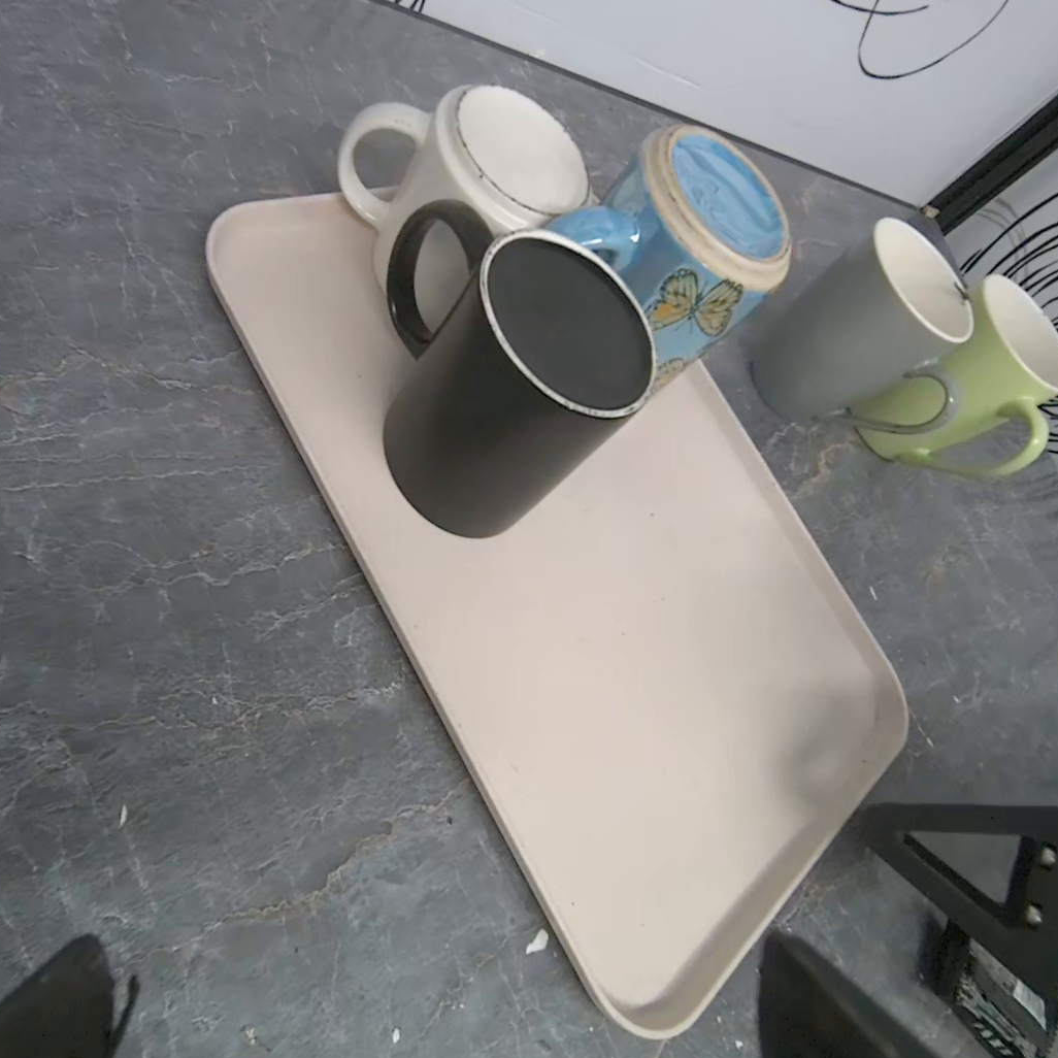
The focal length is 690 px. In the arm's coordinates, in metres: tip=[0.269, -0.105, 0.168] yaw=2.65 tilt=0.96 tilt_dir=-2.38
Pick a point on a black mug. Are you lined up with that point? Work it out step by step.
Black mug: pixel (506, 402)
Where the gripper would land if lowered vertically: (228, 939)
Gap right in the picture: about 0.065 m
Gap up in the picture: about 0.163 m
Picture right, in the arm's axes = (cos(yaw), sin(yaw)) = (cos(2.65), sin(2.65)) = (-0.882, 0.472)
Picture up, in the arm's axes = (-sin(yaw), cos(yaw)) = (-0.472, -0.882)
Move = gap right * picture right + gap up * picture up = 0.065 * (-0.882, 0.472) + 0.163 * (-0.472, -0.882) = (-0.134, -0.113) m
New position = tip + move = (0.269, -0.105) + (-0.134, -0.113) = (0.135, -0.218) m
Length of the move = sqrt((-0.134)^2 + (-0.113)^2) = 0.175 m
Lined up (within 0.02 m)? 0.175 >= 0.02, so no
